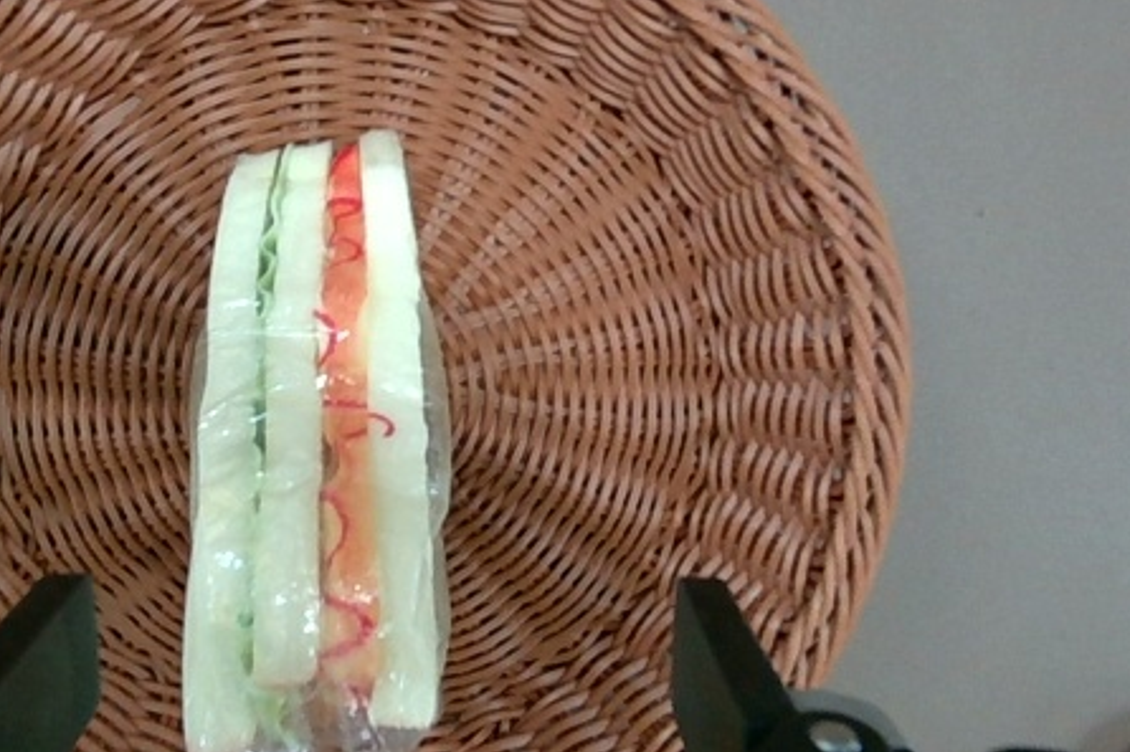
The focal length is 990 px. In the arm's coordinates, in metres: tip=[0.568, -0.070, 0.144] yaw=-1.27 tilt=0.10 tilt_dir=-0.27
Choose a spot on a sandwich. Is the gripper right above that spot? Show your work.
Sandwich: at (315, 484)
Going straight down, the gripper lands at: (395, 521)
Gap right in the image: about -0.016 m
Gap up in the image: about 0.006 m
Image right, in the arm's axes = (cos(yaw), sin(yaw)) = (cos(-1.27), sin(-1.27)) = (0.296, -0.955)
Image up, in the arm's axes = (-sin(yaw), cos(yaw)) = (0.955, 0.296)
Move = gap right * image right + gap up * image up = -0.016 * (0.296, -0.955) + 0.006 * (0.955, 0.296) = (0.001, 0.017) m
Target = tip + move = (0.568, -0.070) + (0.001, 0.017) = (0.569, -0.053) m
Length of the move = sqrt(0.001^2 + 0.017^2) = 0.017 m
Lined up (within 0.02 m)? 0.017 < 0.02, so yes
